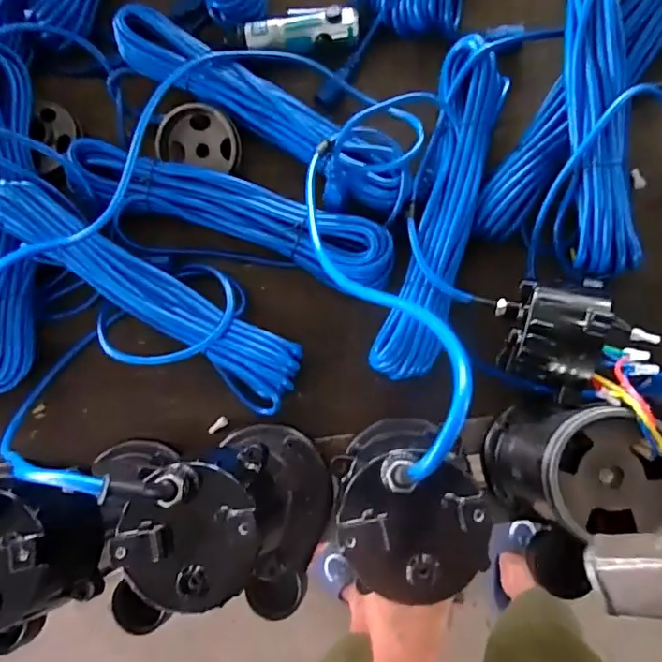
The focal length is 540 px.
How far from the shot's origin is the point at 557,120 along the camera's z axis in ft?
1.69

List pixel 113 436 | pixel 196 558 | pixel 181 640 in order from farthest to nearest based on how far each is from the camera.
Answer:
pixel 181 640 → pixel 113 436 → pixel 196 558

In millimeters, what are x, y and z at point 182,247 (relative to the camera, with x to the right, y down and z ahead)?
(-159, -89, 577)

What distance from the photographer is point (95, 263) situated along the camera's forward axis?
53.4cm

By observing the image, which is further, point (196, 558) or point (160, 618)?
point (160, 618)

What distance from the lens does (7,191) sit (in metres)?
0.54

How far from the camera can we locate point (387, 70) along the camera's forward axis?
595mm

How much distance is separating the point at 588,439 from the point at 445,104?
34.9cm

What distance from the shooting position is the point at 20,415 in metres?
0.54

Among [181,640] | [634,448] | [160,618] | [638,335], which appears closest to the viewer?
[634,448]

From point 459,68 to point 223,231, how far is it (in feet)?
0.94

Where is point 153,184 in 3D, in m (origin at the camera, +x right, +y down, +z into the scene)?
(-0.184, -0.151, 0.558)

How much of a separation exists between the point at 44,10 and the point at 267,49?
26.6 cm

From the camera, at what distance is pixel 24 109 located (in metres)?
0.58

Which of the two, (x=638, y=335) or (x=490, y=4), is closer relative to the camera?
(x=638, y=335)

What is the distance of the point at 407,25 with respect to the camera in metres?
0.56

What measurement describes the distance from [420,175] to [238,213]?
192mm

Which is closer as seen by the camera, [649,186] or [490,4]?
[649,186]

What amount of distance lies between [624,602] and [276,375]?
0.34 metres

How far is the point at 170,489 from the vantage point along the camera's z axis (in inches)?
11.90

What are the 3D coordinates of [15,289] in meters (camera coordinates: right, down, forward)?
(-0.323, -0.042, 0.554)

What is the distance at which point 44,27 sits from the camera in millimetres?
596

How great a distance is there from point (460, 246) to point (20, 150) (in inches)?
18.56
